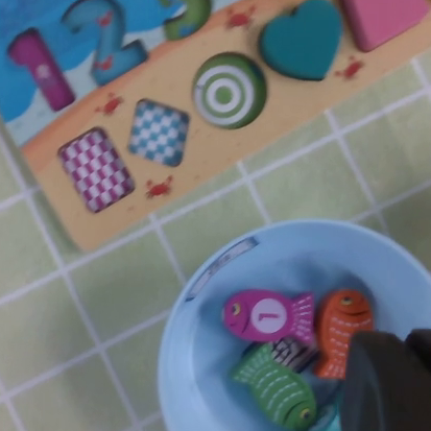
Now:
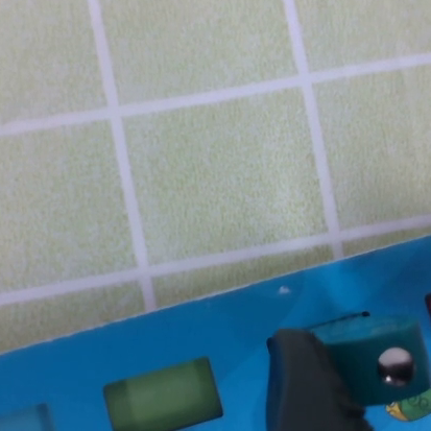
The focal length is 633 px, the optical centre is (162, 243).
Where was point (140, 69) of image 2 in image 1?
out of view
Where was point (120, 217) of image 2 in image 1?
out of view
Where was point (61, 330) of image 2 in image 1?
out of view
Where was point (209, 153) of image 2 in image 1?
out of view
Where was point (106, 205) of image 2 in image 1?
out of view
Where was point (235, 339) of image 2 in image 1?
out of view
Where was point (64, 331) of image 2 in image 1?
out of view
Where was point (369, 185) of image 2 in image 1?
out of view
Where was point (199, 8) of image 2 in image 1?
out of view
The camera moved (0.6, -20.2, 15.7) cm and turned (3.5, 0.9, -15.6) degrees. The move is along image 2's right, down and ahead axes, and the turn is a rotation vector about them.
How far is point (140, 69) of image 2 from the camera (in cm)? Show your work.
In image 1: out of view, so can't triangulate
Depth by eye ≈ 16.2 cm
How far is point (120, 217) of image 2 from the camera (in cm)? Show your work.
In image 1: out of view, so can't triangulate
Depth by eye ≈ 15.7 cm
